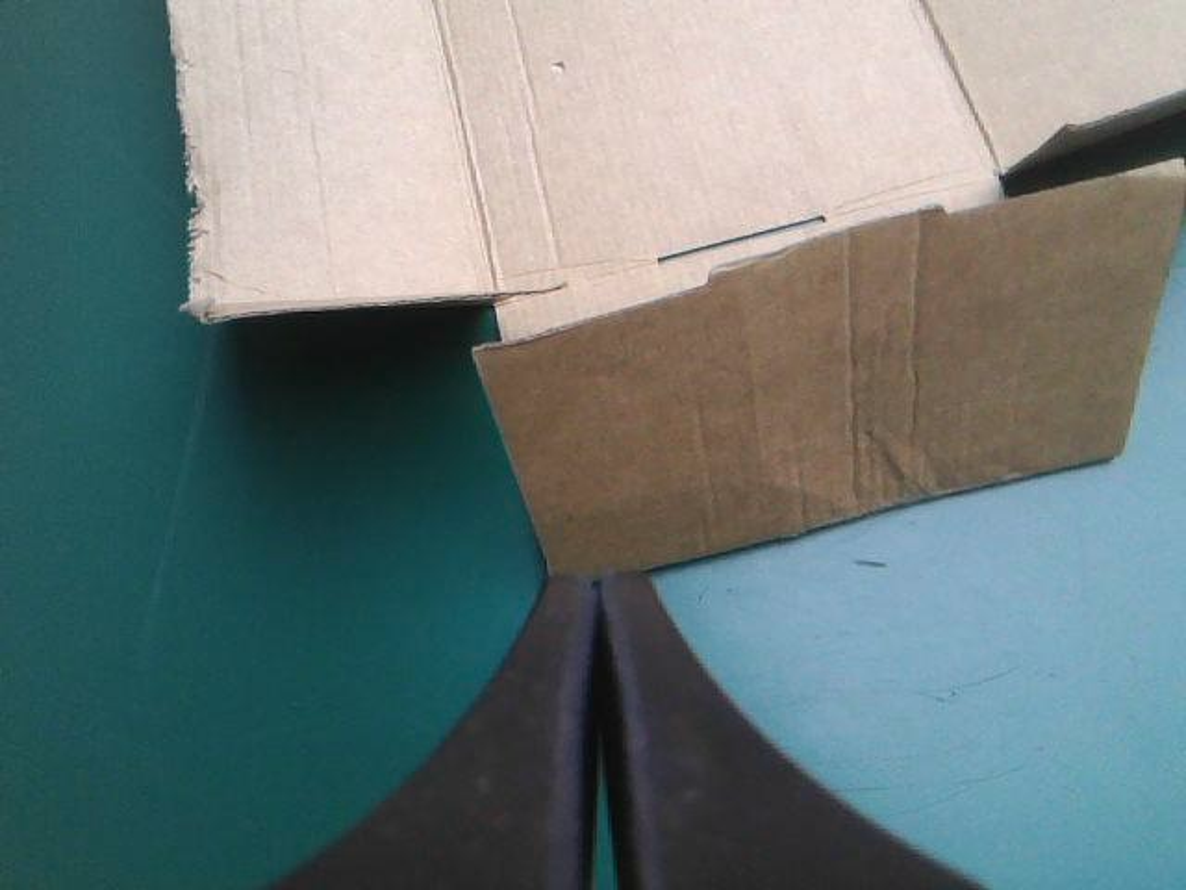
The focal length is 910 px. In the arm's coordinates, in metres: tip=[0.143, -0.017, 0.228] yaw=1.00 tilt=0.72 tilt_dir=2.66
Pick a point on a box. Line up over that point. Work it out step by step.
Box: at (553, 162)
Going straight down, the gripper lands at: (640, 693)
Offset right in the picture ~ -0.022 m
Offset up in the picture ~ 0.187 m
Picture right, in the arm's axes = (cos(yaw), sin(yaw)) = (cos(1.00), sin(1.00)) = (0.540, 0.841)
Picture up, in the arm's axes = (-sin(yaw), cos(yaw)) = (-0.841, 0.540)
Move = offset right * picture right + offset up * picture up = -0.022 * (0.540, 0.841) + 0.187 * (-0.841, 0.540) = (-0.169, 0.082) m
Target = tip + move = (0.143, -0.017) + (-0.169, 0.082) = (-0.026, 0.065) m
Distance to move = sqrt((-0.169)**2 + 0.082**2) = 0.188 m
Lined up to begin with (within 0.02 m)? 0.188 >= 0.02, so no
